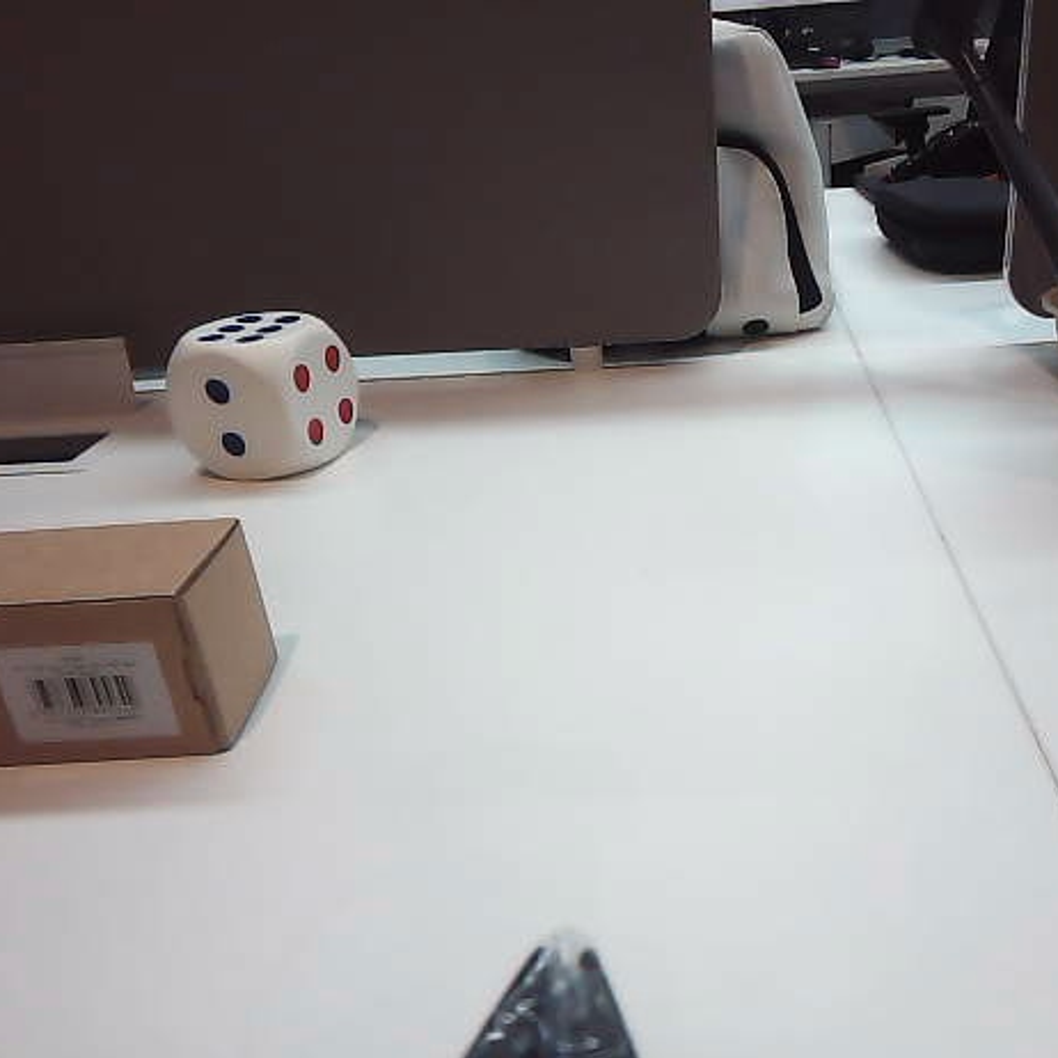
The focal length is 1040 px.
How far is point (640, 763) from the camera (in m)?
0.363
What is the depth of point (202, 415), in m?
0.603
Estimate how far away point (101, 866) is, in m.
0.335
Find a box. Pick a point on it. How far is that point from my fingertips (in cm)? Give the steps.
Where the fingertips would meet: pixel (564, 951), depth: about 9.6 cm
Box: pixel (85, 642), depth: about 36.4 cm
Ahead = object depth - fingertip depth = 36.4 - 9.6 = 26.8 cm
Right of the fingertips: about -19.1 cm
Down from the fingertips: about -0.4 cm
Total distance = sqrt(ahead^2 + right^2 + down^2) = sqrt(26.8^2 + (-19.1)^2 + (-0.4)^2) = 32.9 cm
